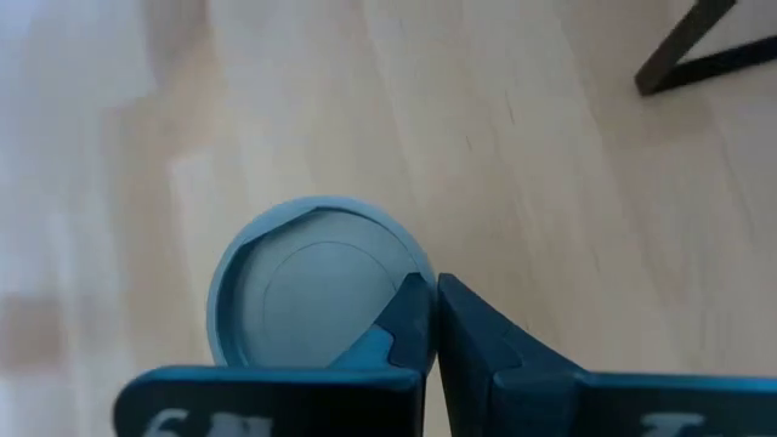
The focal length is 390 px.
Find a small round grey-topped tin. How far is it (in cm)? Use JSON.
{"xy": [317, 262], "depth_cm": 11.6}
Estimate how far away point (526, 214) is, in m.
0.19
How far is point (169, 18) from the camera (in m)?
0.25
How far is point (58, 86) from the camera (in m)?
0.27
